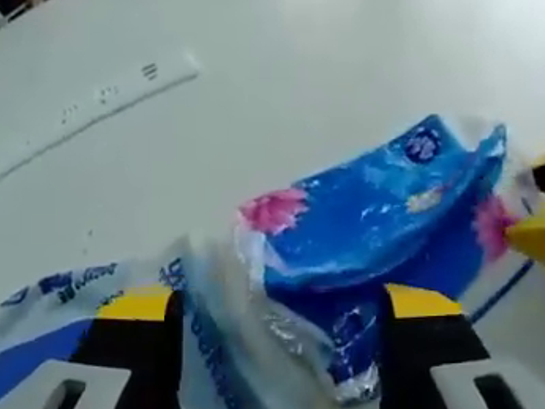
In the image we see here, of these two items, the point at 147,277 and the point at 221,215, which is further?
the point at 221,215

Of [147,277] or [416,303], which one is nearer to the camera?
[416,303]

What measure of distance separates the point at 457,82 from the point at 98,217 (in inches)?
10.77

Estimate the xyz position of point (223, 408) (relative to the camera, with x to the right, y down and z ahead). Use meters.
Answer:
(-0.019, 0.083, 0.116)

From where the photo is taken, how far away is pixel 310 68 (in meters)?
0.246

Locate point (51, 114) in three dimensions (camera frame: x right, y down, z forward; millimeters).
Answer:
(-214, -78, 263)

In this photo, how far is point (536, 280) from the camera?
13.4cm

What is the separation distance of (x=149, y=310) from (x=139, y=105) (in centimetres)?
20.3

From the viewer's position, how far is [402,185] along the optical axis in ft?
0.522

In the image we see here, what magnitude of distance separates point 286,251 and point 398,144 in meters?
0.093

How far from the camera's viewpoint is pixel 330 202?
16.6 centimetres

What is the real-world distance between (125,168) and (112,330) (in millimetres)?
152

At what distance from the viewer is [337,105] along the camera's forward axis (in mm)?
220

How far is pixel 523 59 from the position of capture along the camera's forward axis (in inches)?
8.94

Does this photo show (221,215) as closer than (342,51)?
Yes

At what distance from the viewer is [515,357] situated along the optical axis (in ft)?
0.383

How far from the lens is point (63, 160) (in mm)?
225

